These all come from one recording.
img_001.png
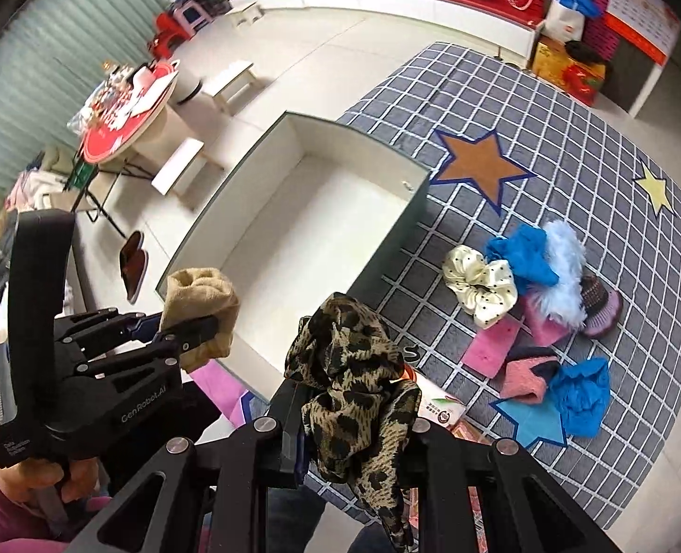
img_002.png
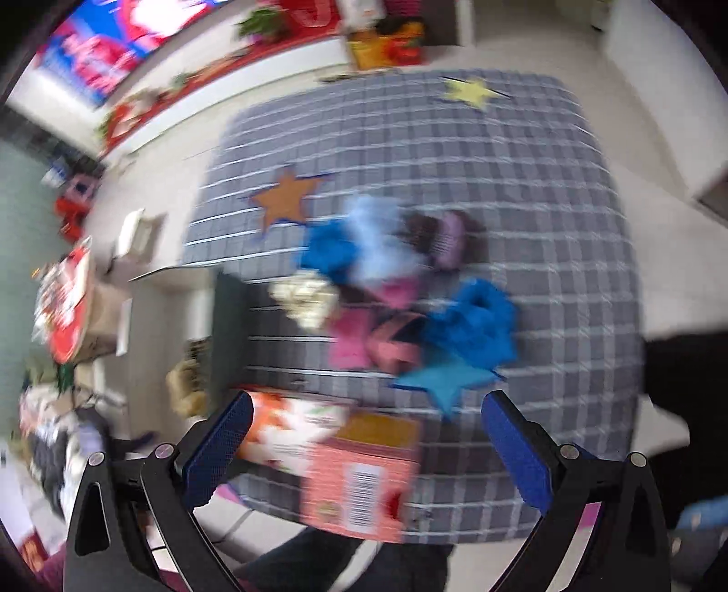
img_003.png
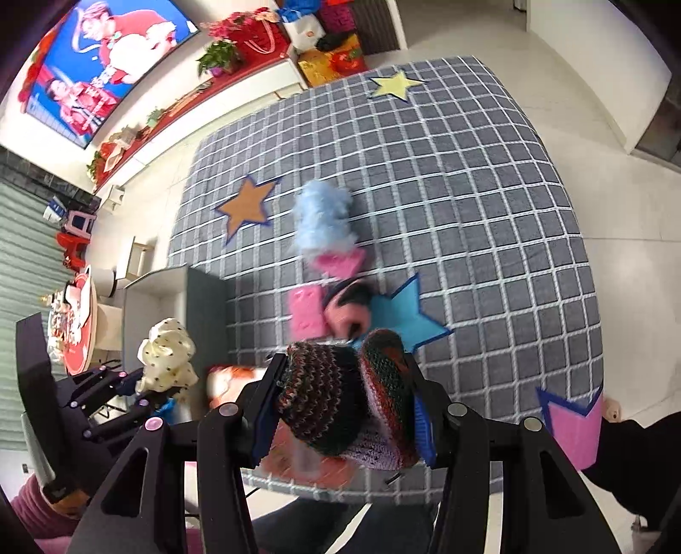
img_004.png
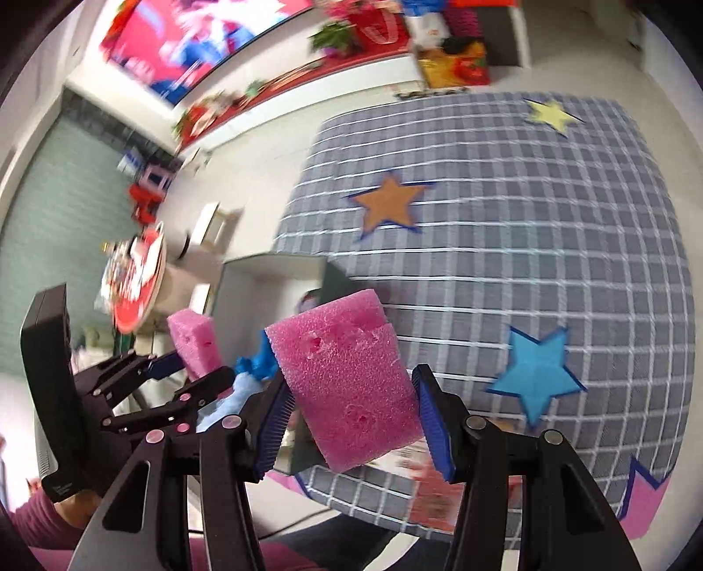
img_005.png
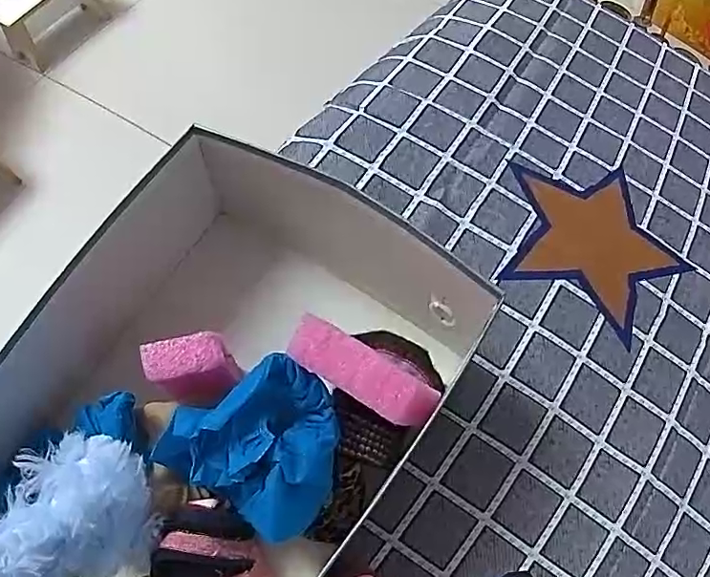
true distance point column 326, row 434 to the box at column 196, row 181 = 18.3 cm
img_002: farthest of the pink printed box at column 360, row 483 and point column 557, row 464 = the pink printed box at column 360, row 483
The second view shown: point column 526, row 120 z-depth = 32.5 cm
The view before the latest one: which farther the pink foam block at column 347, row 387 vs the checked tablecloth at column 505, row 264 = the checked tablecloth
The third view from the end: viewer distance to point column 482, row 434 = 6.1 cm
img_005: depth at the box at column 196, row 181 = 36.3 cm
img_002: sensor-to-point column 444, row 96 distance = 36.8 cm
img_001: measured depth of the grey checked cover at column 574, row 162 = 31.7 cm
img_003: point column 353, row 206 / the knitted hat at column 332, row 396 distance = 32.1 cm
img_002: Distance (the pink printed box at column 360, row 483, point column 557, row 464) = 14.6 cm
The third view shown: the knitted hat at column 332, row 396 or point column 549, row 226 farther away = point column 549, row 226
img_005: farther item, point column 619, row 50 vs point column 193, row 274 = point column 619, row 50
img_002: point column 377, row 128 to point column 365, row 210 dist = 19.2 cm
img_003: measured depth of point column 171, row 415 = 37.5 cm
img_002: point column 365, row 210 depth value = 31.5 cm
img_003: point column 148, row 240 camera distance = 145.2 cm
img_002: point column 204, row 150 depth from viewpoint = 130.0 cm
